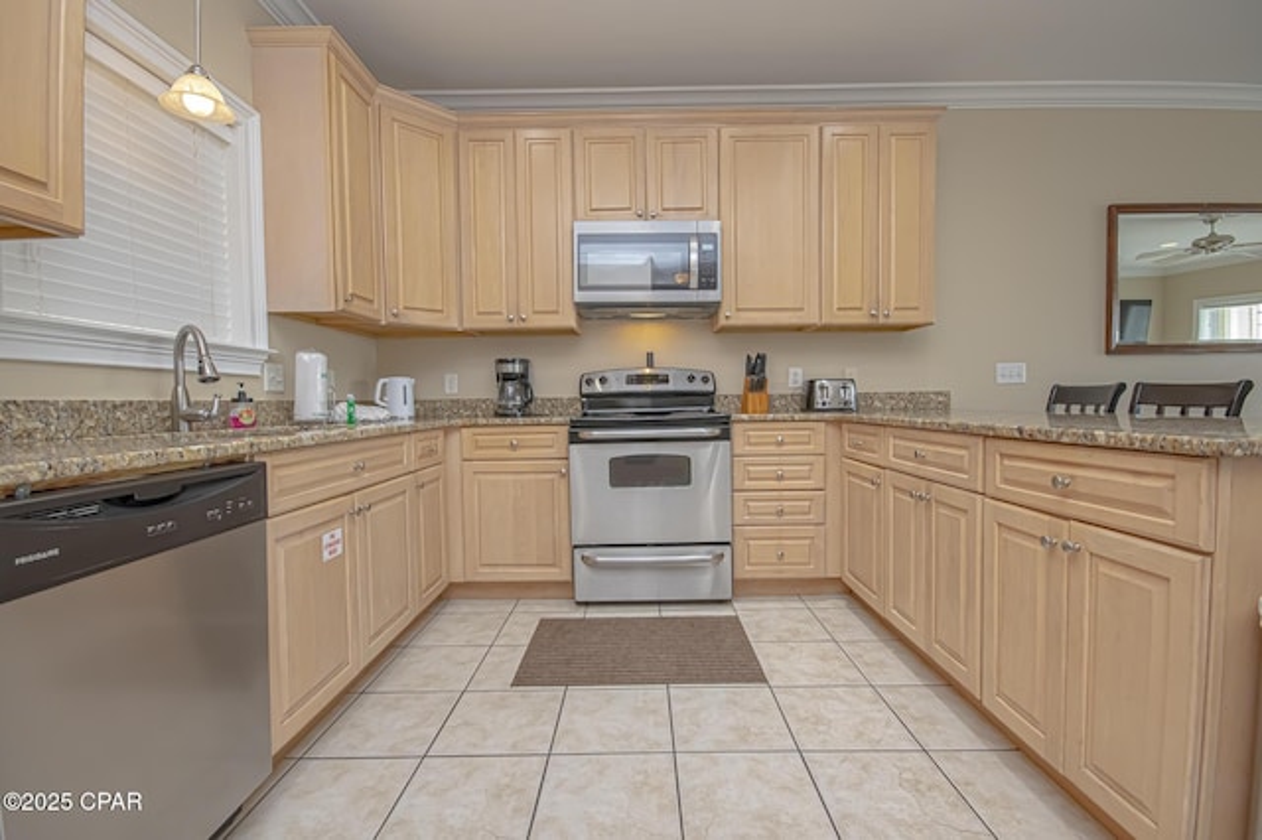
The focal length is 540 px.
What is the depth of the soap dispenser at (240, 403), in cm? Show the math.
Endpoints: (241, 382), (241, 428)
Physical size ≈ 16.0 cm
Size in pixels = 428 − 382 = 46 px
Depth = focal length × physical size ÷ size in pixels = 540 × 16.0 ÷ 46 = 187.8 cm
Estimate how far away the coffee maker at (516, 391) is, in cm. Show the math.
Endpoints: (514, 357), (514, 417)
Physical size ≈ 33.3 cm
Size in pixels = 417 − 357 = 60 px
Depth = focal length × physical size ÷ size in pixels = 540 × 33.3 ÷ 60 = 299.7 cm
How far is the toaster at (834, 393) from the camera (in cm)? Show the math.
Endpoints: (804, 395), (857, 395)
Physical size ≈ 30.2 cm
Size in pixels = 857 − 804 = 53 px
Depth = focal length × physical size ÷ size in pixels = 540 × 30.2 ÷ 53 = 307.7 cm
